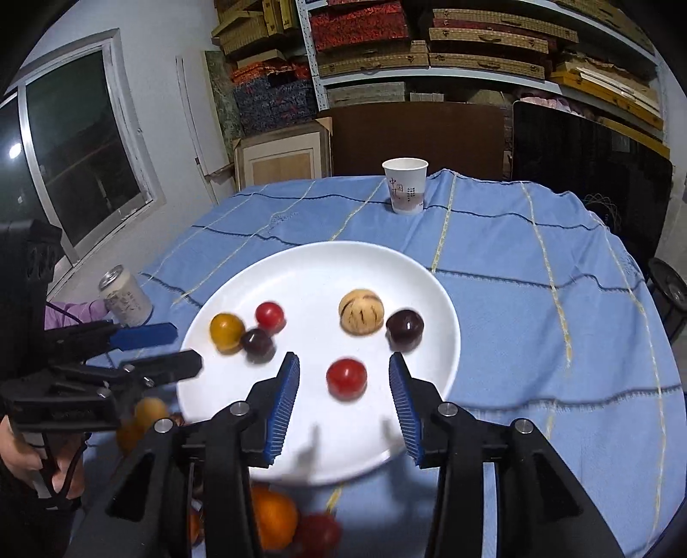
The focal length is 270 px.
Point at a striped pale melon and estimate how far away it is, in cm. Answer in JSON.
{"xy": [362, 316], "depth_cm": 22.6}
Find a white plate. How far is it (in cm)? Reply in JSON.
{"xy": [309, 266], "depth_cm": 31.1}
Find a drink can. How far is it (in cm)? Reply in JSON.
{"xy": [125, 295], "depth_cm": 28.2}
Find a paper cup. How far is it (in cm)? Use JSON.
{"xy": [406, 184], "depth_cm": 37.5}
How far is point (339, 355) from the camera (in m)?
0.230
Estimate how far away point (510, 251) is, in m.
0.307
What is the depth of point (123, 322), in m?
0.296
